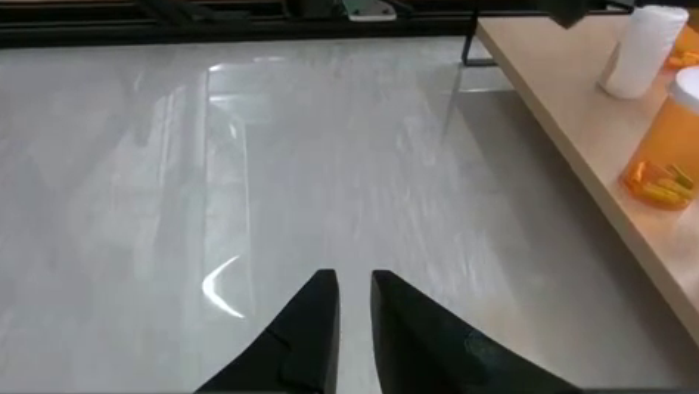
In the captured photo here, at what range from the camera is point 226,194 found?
32.6 cm

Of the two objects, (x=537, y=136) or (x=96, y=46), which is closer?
(x=537, y=136)

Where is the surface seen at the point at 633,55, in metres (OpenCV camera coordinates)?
(0.196, -0.098, 0.346)

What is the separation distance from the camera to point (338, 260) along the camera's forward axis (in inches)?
11.56

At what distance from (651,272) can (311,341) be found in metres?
0.253

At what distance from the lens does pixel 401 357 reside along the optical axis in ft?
0.268

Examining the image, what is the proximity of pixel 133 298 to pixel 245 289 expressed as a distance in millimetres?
63

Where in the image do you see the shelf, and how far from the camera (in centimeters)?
[664,245], 26.3 centimeters

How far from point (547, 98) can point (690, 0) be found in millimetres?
138

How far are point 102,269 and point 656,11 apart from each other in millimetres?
391

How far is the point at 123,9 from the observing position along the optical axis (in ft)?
1.572

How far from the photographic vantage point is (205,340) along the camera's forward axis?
24.7 centimetres

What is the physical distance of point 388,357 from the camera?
0.089 metres

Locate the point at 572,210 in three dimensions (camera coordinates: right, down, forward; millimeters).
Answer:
(154, 10, 342)

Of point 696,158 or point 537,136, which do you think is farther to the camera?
point 537,136

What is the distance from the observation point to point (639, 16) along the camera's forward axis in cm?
33.8

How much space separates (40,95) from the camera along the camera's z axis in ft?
1.296

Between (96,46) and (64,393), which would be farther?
(96,46)
